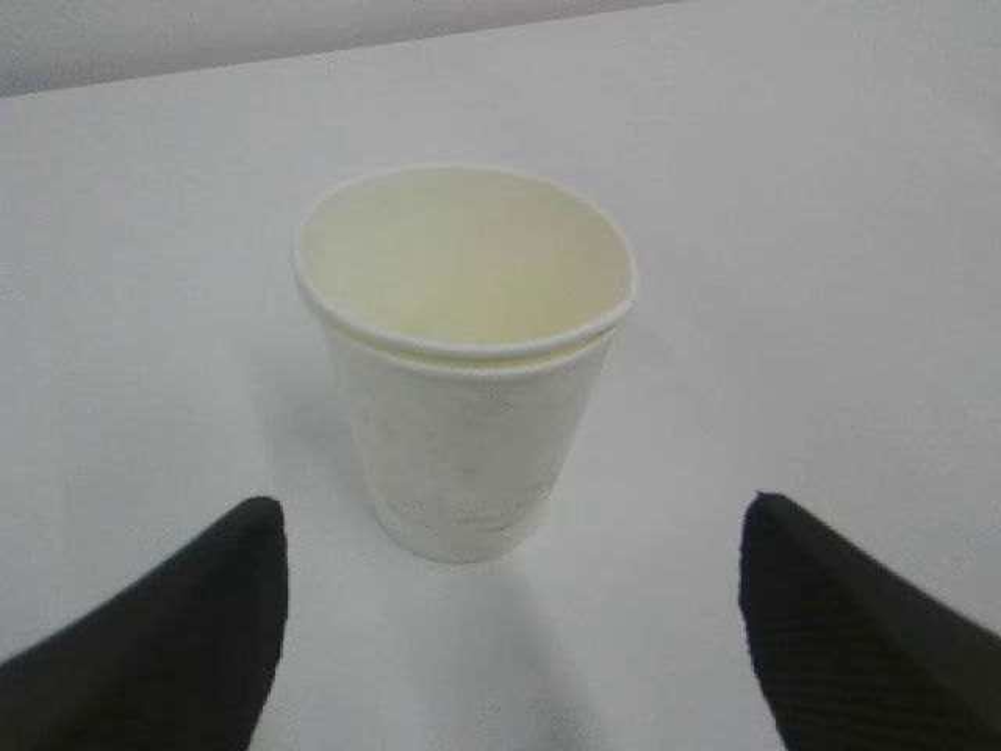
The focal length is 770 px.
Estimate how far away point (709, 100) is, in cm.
42.6
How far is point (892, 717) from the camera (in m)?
0.074
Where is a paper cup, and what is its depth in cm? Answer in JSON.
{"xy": [471, 290], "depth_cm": 21.3}
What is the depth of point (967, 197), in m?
0.365
